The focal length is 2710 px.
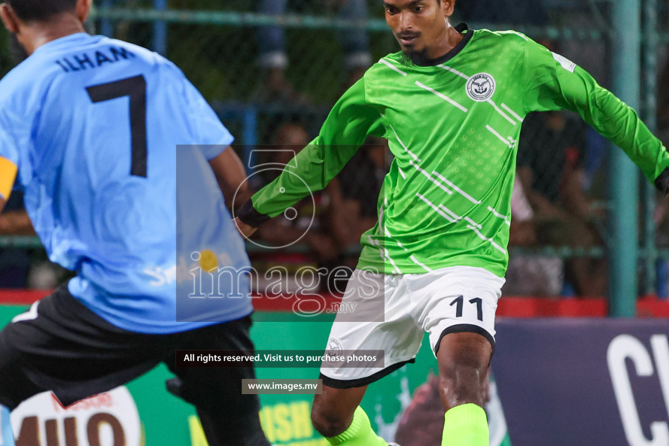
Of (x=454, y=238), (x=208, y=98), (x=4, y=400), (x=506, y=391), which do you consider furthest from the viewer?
(x=208, y=98)

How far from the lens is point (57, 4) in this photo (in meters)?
7.85

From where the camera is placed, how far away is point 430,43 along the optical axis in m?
10.0

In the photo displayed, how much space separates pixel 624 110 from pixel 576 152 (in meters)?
5.74

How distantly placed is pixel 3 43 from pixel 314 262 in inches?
165

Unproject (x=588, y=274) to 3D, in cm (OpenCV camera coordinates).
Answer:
(144, 29, 1542)

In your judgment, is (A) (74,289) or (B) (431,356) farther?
(B) (431,356)

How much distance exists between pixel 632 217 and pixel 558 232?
1298 mm

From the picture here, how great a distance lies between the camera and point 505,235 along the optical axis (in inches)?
396

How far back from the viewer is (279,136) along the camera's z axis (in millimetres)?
15508

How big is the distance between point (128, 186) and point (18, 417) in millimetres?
4547

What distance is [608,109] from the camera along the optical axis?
1006 cm

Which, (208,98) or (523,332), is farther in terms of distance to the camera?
(208,98)

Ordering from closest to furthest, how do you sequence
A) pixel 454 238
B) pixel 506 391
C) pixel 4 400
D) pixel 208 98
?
pixel 4 400, pixel 454 238, pixel 506 391, pixel 208 98

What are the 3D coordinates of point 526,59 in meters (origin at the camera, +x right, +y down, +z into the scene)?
(0.71, -0.61, 10.10)

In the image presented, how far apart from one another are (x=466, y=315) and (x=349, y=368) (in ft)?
2.70

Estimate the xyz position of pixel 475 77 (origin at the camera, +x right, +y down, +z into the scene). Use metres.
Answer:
(0.52, -0.53, 9.99)

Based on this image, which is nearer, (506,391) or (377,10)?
(506,391)

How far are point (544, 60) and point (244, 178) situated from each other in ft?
7.64

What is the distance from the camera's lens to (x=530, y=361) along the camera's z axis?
42.5 feet

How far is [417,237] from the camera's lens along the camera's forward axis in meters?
10.0

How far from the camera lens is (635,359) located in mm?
13132

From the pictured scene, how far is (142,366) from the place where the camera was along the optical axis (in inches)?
311
